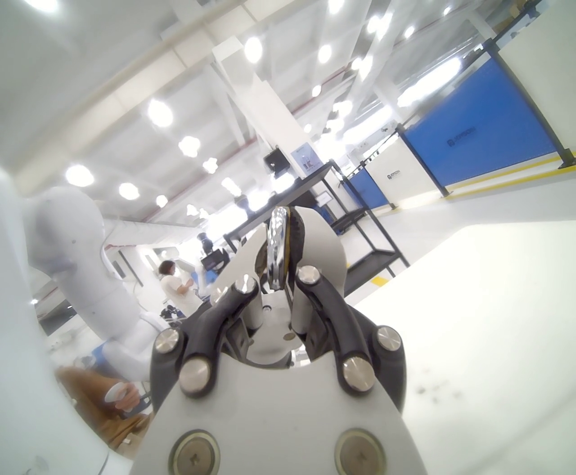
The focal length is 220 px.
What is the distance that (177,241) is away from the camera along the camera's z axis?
6.18 meters

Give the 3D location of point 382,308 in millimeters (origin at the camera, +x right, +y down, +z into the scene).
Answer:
(226, 192, 508)

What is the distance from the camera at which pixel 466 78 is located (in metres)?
1.78

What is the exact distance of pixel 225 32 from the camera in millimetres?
2815

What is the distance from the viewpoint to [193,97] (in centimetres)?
363.6

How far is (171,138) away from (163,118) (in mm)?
545

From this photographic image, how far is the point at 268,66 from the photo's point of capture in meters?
3.77

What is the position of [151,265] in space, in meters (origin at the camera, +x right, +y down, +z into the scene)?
(-3.582, 0.983, 5.594)

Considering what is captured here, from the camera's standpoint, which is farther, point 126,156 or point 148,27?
point 126,156

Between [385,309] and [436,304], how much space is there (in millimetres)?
118

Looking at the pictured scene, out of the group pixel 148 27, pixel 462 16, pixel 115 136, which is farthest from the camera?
pixel 462 16

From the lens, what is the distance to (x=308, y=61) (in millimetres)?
4188

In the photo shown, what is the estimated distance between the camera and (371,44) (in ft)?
14.17

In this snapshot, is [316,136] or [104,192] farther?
[316,136]

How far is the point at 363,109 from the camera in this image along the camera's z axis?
211.50 inches

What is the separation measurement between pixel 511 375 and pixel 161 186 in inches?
237.08

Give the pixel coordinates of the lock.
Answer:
[275,252]

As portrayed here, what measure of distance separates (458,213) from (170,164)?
16.921ft
